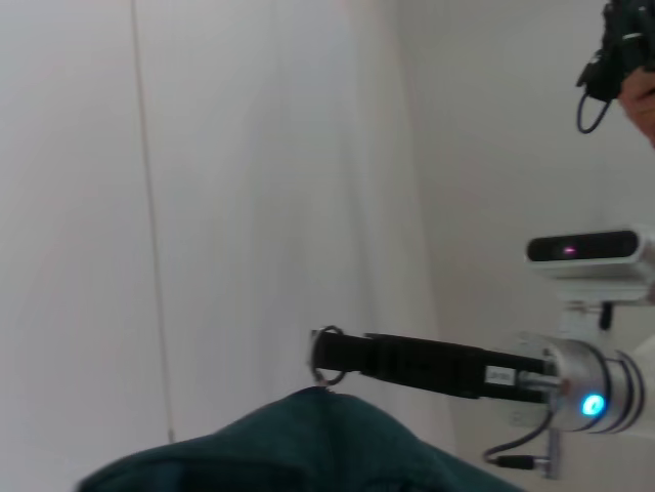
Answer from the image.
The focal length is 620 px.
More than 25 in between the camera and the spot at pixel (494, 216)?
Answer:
yes
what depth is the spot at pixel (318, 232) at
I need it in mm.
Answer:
1013
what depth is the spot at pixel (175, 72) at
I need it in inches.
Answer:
28.8
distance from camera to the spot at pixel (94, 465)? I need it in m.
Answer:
0.543
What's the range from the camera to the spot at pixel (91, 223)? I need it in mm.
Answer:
579
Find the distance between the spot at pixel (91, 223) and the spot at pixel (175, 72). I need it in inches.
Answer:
9.5
